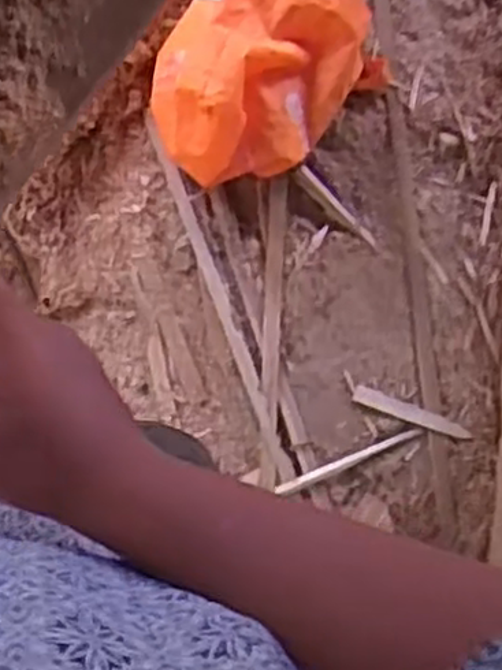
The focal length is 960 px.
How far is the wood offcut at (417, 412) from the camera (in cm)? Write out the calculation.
Opposite edges: (351, 392), (472, 436)
Physical size ≈ 17.8 cm
Size in the image = √((472 − 351)² + (436 − 392)²) = 129 px
Depth = focal length × physical size ÷ size in the image = 960 × 17.8 ÷ 129 = 132.5 cm
